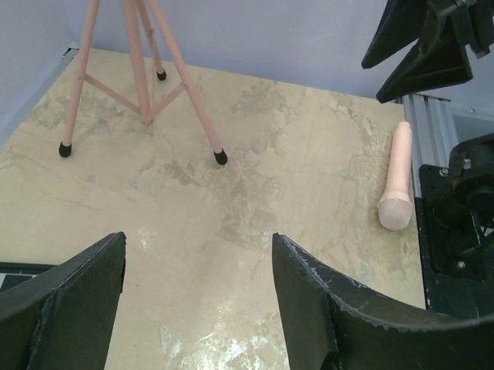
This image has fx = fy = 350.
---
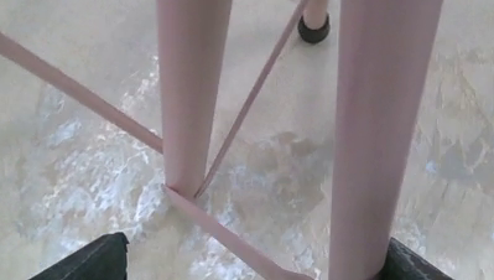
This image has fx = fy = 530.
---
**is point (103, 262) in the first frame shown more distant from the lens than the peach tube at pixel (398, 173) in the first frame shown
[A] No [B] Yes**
A

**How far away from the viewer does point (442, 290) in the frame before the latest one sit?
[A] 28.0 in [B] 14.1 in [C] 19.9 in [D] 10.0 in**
C

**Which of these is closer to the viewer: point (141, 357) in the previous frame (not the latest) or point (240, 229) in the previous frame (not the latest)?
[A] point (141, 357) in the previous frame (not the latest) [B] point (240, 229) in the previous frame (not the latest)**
A

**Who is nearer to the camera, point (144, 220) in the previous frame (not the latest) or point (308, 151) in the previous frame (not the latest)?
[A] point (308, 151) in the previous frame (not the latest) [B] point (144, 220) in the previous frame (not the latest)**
B

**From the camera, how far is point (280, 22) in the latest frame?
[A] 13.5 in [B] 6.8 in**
A

